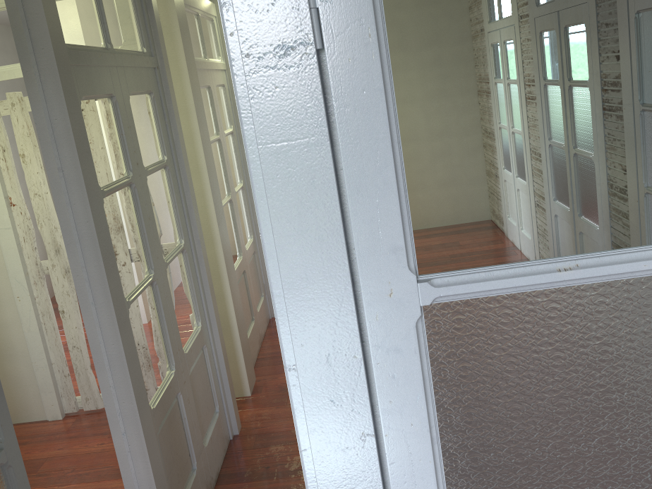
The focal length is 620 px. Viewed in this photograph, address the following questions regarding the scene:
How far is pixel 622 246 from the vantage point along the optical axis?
85 cm

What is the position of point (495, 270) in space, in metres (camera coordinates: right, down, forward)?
(0.23, 0.04, 0.86)

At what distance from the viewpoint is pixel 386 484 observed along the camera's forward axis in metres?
0.96

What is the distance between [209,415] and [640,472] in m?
2.65

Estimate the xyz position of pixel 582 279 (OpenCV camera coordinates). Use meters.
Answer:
(0.35, 0.05, 0.85)

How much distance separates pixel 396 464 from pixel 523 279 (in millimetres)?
327

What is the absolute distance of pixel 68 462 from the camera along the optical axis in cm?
363

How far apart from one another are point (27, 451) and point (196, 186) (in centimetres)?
190

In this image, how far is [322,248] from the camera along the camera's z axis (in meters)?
0.83

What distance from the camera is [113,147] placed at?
370cm

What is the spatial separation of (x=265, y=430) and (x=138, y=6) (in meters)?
2.39

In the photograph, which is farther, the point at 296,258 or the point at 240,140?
the point at 240,140

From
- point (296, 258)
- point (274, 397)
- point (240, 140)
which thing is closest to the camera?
point (296, 258)

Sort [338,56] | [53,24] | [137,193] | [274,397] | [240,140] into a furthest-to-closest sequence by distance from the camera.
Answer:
[240,140] > [274,397] > [137,193] > [53,24] > [338,56]

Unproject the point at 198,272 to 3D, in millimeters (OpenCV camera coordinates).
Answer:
(-683, 147, 3354)

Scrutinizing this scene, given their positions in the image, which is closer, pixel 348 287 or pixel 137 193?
pixel 348 287

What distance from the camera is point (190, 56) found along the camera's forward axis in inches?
144

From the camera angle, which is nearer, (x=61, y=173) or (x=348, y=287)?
(x=348, y=287)

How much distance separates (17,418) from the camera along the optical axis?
13.7 feet

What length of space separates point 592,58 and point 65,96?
171 cm

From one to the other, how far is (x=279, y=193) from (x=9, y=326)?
3.79 metres

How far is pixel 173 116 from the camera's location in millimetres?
3174

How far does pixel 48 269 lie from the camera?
3947mm
